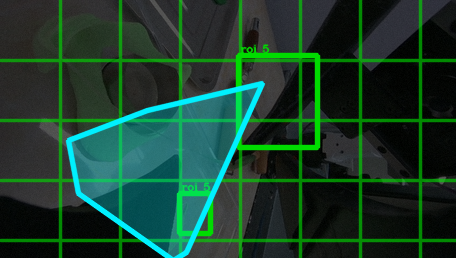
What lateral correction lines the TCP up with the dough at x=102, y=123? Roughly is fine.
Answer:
11 cm left
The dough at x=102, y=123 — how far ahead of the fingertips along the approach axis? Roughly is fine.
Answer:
about 4 cm
